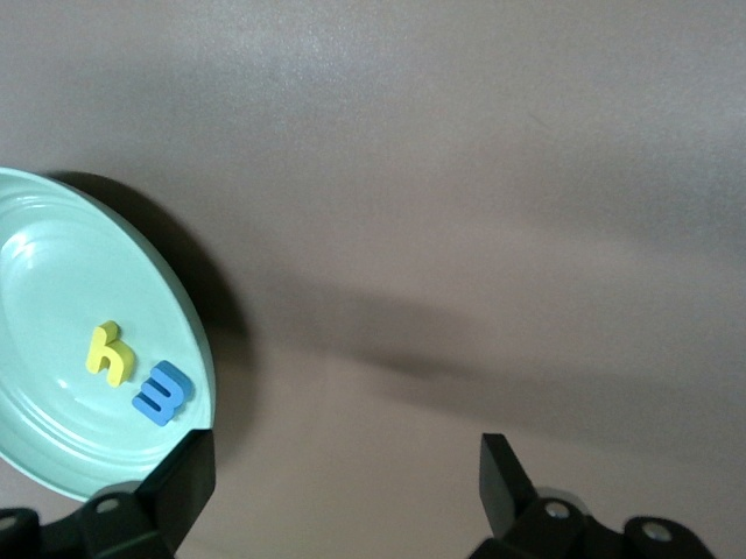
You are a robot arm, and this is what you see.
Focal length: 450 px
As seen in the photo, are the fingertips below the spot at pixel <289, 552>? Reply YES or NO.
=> NO
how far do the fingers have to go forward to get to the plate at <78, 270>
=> 8.7 centimetres
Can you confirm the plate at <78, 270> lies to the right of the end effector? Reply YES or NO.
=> NO
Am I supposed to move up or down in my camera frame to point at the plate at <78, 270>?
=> Up
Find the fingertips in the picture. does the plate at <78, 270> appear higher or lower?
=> Higher
